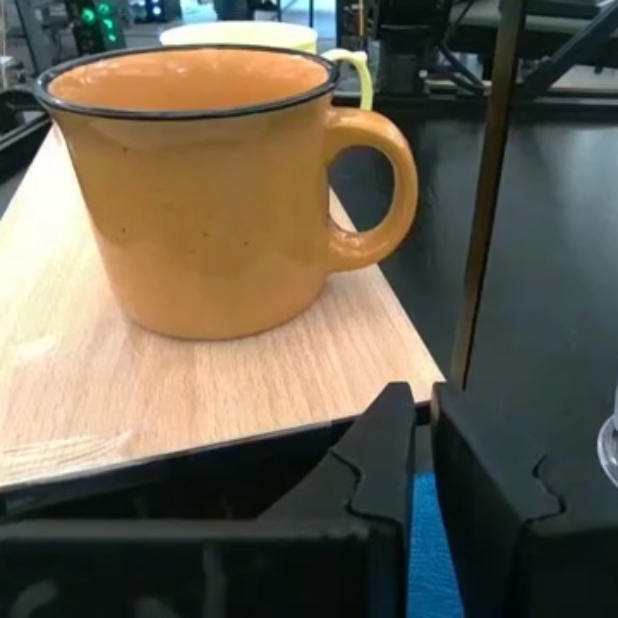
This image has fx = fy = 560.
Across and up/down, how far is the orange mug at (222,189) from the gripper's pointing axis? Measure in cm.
Go 6.2 centimetres left and 3.0 centimetres up.
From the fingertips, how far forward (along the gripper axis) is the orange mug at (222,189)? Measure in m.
I'd say 0.099 metres.
